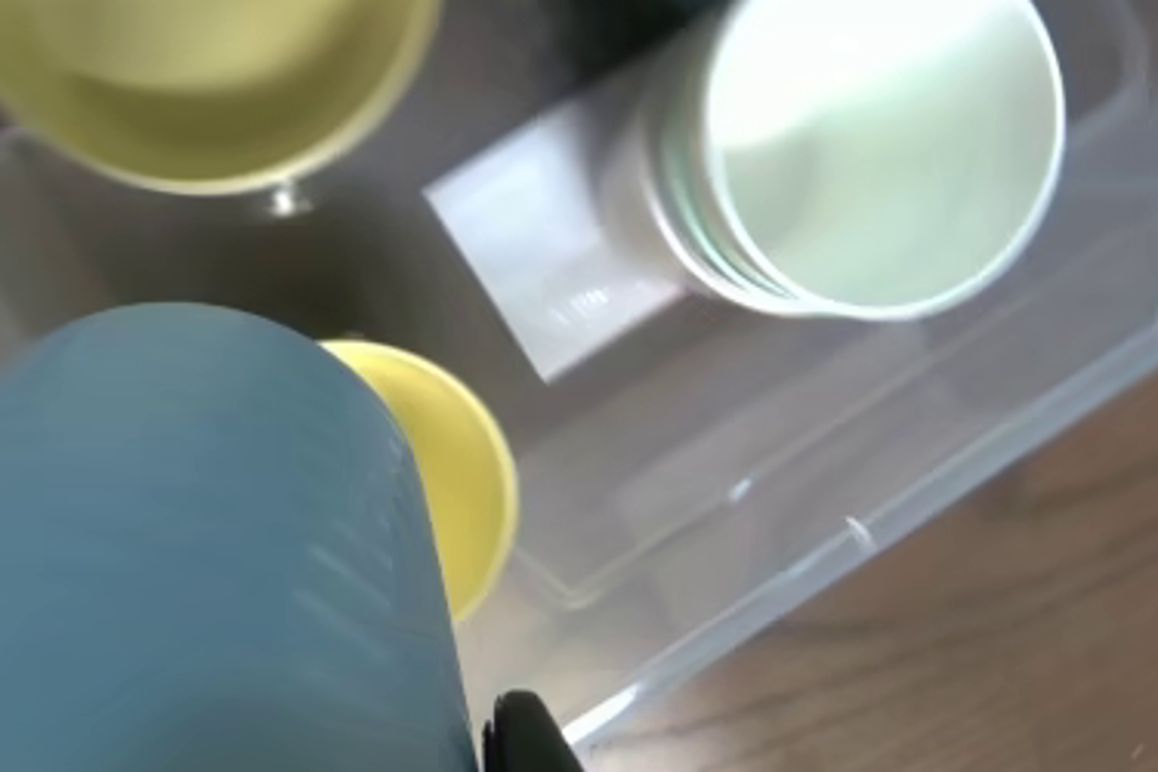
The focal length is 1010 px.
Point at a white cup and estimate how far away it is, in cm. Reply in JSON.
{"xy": [841, 149], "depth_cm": 22.1}
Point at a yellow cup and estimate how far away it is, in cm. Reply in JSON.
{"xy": [449, 427], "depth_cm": 23.2}
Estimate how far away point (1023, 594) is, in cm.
35.5
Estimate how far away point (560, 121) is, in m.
0.318
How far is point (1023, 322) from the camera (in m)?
0.346
